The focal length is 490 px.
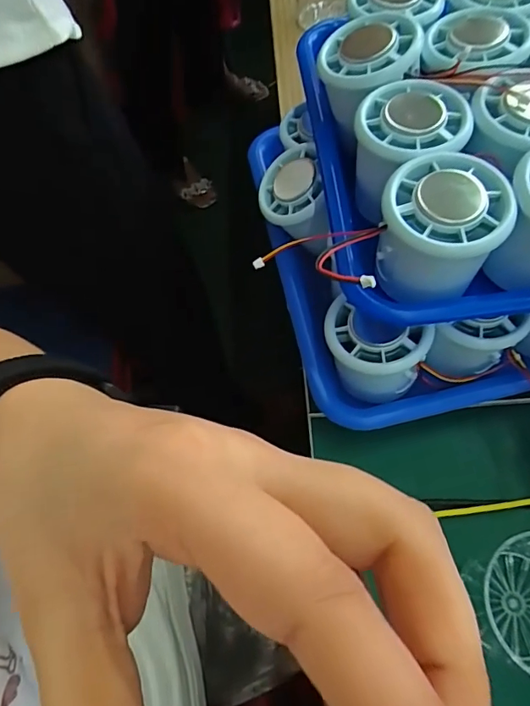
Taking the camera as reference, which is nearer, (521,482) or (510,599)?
(510,599)

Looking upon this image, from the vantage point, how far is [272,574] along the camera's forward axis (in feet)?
0.270

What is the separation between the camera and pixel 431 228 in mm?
213

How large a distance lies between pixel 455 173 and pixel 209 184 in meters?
1.286

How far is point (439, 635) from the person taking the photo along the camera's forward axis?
0.298 feet

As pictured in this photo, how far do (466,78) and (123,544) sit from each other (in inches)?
10.73

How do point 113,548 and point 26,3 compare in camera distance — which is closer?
point 113,548

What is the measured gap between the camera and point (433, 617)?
0.092m

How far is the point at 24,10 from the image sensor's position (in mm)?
314

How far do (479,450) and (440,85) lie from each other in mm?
205

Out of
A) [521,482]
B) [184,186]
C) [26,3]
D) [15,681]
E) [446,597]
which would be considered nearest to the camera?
[446,597]

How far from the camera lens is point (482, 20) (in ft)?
0.890

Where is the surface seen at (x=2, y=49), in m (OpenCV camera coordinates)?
(-0.172, -0.199, 0.318)

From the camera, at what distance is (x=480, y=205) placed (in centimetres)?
21.0

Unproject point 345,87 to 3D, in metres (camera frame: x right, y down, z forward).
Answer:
(0.044, -0.144, 0.264)

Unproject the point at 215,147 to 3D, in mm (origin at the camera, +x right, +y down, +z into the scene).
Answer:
(-143, -591, 1398)

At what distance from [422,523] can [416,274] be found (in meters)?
0.156

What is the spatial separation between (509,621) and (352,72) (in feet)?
0.982

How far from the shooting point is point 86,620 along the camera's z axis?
0.107m

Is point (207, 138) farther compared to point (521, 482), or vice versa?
point (207, 138)

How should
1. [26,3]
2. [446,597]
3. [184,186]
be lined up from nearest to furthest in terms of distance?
[446,597] → [26,3] → [184,186]

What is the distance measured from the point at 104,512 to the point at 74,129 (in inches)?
15.43

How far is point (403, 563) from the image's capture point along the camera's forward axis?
9.7cm
